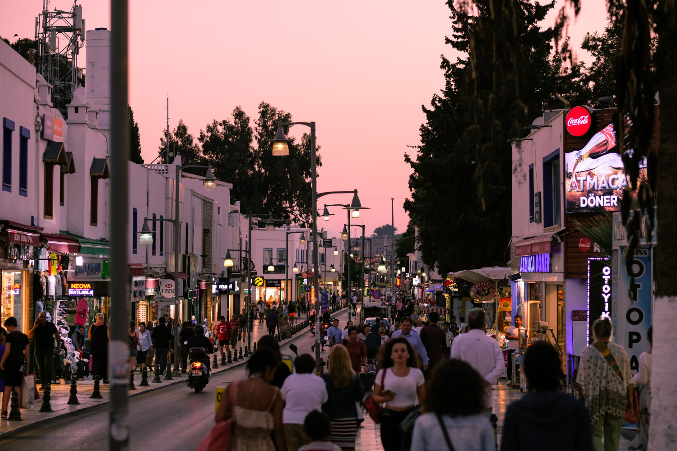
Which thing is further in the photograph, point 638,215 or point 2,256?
point 2,256

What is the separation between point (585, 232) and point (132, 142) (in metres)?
47.8

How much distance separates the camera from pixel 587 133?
73.7 ft

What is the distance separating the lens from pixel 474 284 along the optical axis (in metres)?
33.7

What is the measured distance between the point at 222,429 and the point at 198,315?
44663 mm

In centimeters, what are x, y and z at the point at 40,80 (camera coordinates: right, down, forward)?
(-917, -447, 2614)

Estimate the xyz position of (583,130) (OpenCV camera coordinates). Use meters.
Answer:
(6.50, -2.53, 22.47)

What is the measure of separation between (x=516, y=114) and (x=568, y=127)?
16.5m

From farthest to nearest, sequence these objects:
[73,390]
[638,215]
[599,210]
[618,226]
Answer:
[599,210]
[73,390]
[618,226]
[638,215]

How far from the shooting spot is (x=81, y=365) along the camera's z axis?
24.9 m

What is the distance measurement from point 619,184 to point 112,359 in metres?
17.9

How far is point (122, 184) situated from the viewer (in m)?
6.35

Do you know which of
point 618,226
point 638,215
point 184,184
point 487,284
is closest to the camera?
point 638,215

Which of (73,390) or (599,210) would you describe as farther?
(599,210)

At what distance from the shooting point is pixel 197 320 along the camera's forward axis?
50344 mm

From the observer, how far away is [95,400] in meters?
19.4

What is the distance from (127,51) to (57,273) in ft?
68.6

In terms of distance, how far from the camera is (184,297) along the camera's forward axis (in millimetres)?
42906

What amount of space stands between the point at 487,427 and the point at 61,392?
17890mm

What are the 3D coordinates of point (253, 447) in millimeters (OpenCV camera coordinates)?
(-718, 1881, 7195)

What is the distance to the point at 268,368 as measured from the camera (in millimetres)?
7578

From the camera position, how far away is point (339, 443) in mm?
9031

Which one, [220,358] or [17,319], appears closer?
[17,319]
